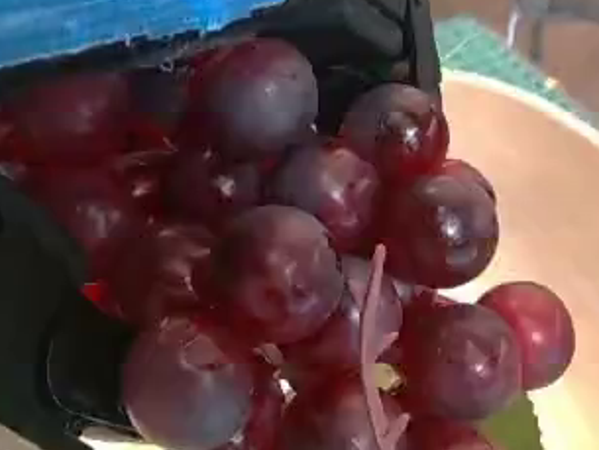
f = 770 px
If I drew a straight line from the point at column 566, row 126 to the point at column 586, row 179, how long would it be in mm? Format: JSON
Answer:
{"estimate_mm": 20}
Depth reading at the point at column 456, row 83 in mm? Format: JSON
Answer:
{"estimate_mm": 289}
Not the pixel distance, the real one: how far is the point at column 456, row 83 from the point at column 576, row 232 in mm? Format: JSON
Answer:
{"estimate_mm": 74}
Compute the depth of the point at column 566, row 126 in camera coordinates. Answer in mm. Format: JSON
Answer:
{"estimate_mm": 260}
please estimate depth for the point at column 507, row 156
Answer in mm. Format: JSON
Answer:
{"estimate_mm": 276}
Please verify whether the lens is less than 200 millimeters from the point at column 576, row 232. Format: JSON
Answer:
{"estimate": false}
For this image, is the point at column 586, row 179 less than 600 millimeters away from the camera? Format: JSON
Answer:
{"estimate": true}
